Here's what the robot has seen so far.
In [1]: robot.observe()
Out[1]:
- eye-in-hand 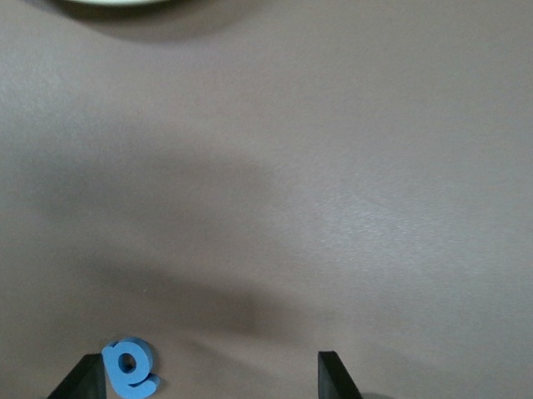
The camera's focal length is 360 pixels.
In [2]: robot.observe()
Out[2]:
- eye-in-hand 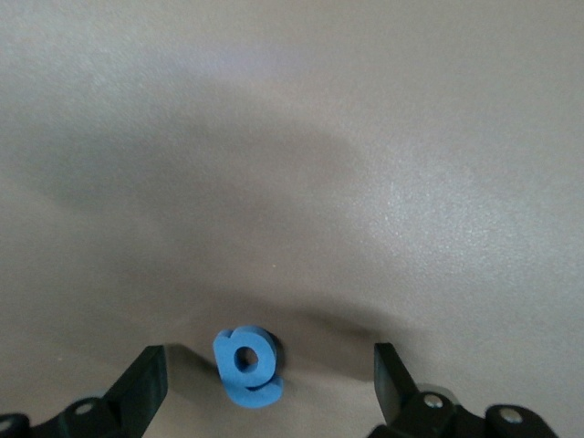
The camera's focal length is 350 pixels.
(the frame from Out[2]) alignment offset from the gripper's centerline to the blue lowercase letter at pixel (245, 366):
10 millimeters to the left, 0 millimeters down.
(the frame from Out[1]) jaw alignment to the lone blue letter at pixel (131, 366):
47 millimeters to the left, 22 millimeters down.
